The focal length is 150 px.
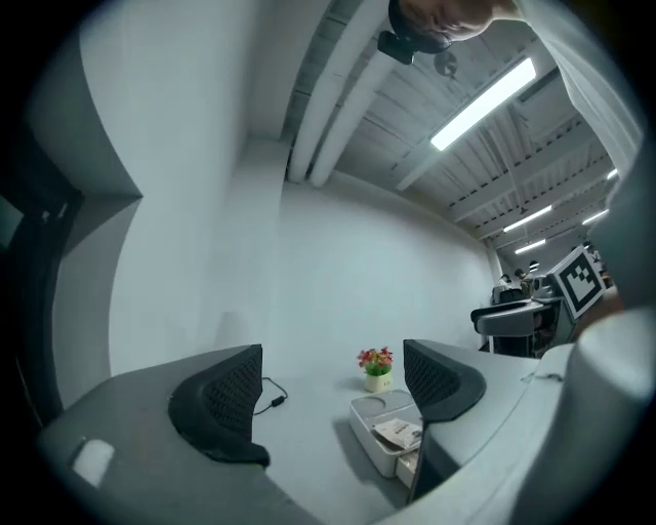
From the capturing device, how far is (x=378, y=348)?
125.7 centimetres

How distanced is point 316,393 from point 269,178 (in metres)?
1.441

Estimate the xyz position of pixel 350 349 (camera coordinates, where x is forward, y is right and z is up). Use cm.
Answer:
(115.9, 14.0, -69.7)

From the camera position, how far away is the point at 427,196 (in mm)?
2365

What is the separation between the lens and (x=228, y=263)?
2.648 feet

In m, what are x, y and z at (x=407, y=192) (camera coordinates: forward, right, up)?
(2.087, 1.131, 1.085)

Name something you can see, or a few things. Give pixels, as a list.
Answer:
- tray (371, 425)

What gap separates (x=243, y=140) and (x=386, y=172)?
1875 mm

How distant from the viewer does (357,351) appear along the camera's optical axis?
3.858ft

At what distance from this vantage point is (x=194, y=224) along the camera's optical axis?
0.552 m

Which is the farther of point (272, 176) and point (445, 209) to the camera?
point (445, 209)

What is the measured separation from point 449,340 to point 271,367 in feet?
7.211

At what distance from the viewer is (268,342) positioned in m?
0.767

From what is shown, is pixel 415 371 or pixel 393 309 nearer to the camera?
pixel 415 371

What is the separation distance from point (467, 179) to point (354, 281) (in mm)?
2608

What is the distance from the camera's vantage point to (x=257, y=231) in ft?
3.116

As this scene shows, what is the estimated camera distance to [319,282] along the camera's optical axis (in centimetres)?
123.6

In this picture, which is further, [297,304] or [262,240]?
[297,304]
